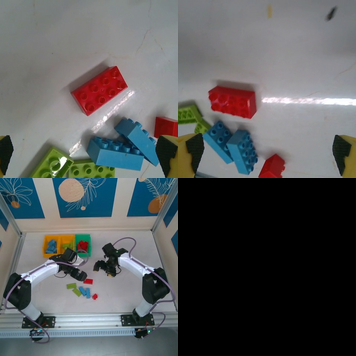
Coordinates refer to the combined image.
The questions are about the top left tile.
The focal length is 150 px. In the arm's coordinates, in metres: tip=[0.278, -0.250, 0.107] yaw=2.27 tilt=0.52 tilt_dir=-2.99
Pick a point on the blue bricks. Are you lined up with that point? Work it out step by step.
Blue bricks: pixel (115, 152)
Where the gripper would land: (62, 116)
Gap right in the picture ≈ 0.057 m
Gap up in the picture ≈ -0.040 m
Picture right, in the arm's axes = (cos(yaw), sin(yaw)) = (cos(2.27), sin(2.27)) = (-0.644, 0.765)
Picture up, in the arm's axes = (-sin(yaw), cos(yaw)) = (-0.765, -0.644)
Move = gap right × picture right + gap up × picture up = 0.057 × (-0.644, 0.765) + (-0.040) × (-0.765, -0.644) = (-0.006, 0.069) m
New position = tip + move = (0.278, -0.250) + (-0.006, 0.069) = (0.272, -0.181) m
Distance to move = √((-0.006)² + 0.069²) = 0.069 m
Lined up (within 0.02 m)? 0.069 ≥ 0.02, so no
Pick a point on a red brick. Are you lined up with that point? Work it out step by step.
Red brick: pixel (99, 90)
Where the gripper would land: (62, 116)
Gap right in the picture ≈ 0.043 m
Gap up in the picture ≈ 0.032 m
Picture right, in the arm's axes = (cos(yaw), sin(yaw)) = (cos(2.27), sin(2.27)) = (-0.644, 0.765)
Picture up, in the arm's axes = (-sin(yaw), cos(yaw)) = (-0.765, -0.644)
Move = gap right × picture right + gap up × picture up = 0.043 × (-0.644, 0.765) + 0.032 × (-0.765, -0.644) = (-0.052, 0.012) m
New position = tip + move = (0.278, -0.250) + (-0.052, 0.012) = (0.226, -0.238) m
Distance to move = √((-0.052)² + 0.012²) = 0.053 m
Lined up (within 0.02 m)? 0.053 ≥ 0.02, so no
